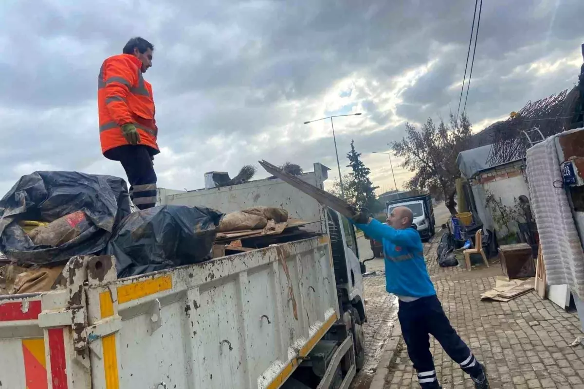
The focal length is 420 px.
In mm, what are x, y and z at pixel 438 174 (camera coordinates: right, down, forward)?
(8609, -1189, 24844)

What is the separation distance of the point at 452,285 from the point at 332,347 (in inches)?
249

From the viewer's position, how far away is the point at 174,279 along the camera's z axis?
2.01m

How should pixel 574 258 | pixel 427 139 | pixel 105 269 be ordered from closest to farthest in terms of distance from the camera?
1. pixel 105 269
2. pixel 574 258
3. pixel 427 139

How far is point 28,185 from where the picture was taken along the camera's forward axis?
2232 mm

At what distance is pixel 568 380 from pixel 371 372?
7.20ft

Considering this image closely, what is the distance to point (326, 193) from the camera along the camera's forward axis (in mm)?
4008

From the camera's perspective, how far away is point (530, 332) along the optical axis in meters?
5.72

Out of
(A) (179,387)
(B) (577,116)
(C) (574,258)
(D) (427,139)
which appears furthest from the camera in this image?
(D) (427,139)

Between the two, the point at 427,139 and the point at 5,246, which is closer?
the point at 5,246

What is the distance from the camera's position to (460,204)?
17.4m

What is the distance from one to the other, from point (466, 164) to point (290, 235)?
1318cm

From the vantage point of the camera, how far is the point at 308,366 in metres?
3.77

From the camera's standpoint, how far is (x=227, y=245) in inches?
124

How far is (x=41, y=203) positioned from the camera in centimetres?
222

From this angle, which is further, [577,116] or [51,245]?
[577,116]

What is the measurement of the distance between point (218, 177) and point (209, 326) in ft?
11.2

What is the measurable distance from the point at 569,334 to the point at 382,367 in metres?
2.39

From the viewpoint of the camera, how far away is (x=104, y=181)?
8.28 ft

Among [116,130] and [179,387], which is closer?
[179,387]

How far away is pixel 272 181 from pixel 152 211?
2.70m

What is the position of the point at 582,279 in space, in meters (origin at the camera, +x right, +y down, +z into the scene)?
(2.43, 0.71, 3.53)

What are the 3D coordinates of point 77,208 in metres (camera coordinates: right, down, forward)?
(-1.15, 0.07, 2.27)
